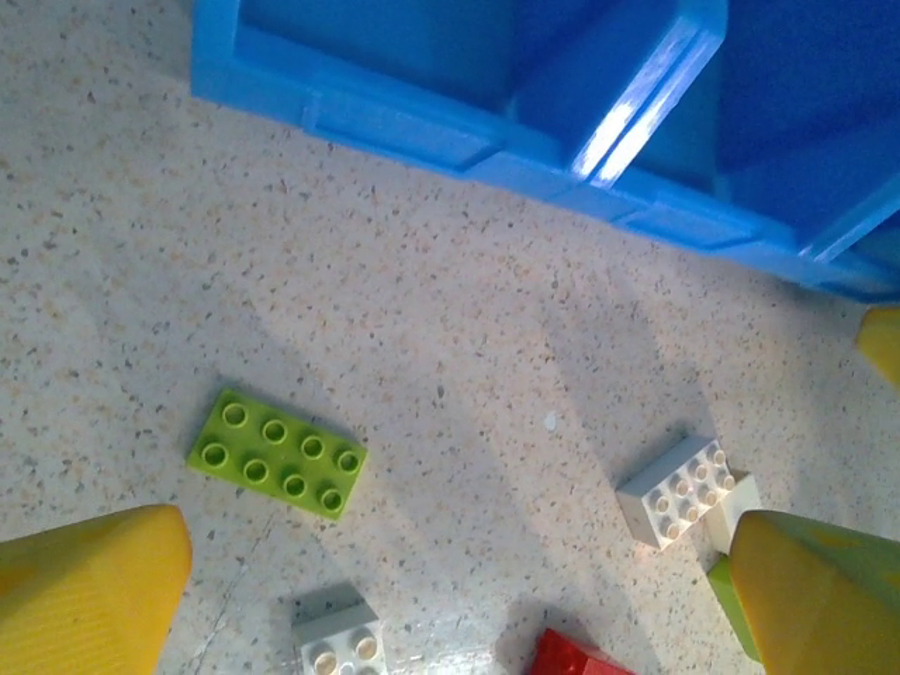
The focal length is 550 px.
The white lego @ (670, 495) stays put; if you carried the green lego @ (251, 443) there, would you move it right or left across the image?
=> right
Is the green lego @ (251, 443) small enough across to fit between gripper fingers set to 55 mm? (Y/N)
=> Y
